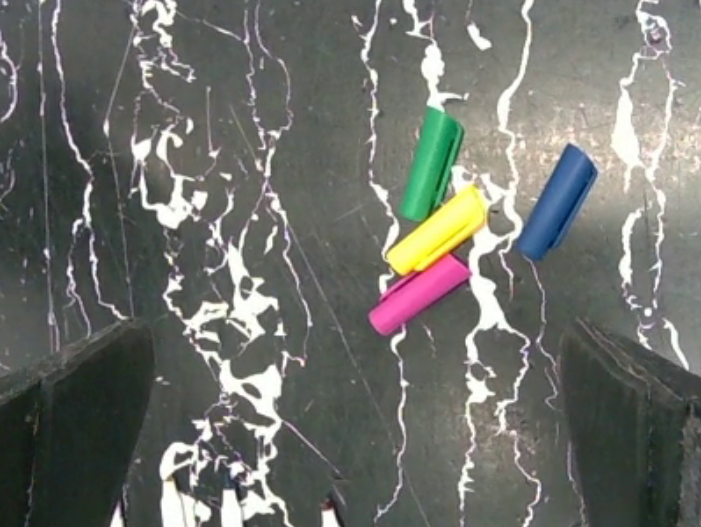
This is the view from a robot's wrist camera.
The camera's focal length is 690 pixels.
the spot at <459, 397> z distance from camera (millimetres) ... 264
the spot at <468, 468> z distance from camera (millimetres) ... 265
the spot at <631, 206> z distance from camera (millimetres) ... 240
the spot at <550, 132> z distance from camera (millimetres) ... 247
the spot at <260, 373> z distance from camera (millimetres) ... 288
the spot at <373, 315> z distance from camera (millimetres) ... 263
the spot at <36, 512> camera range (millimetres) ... 100
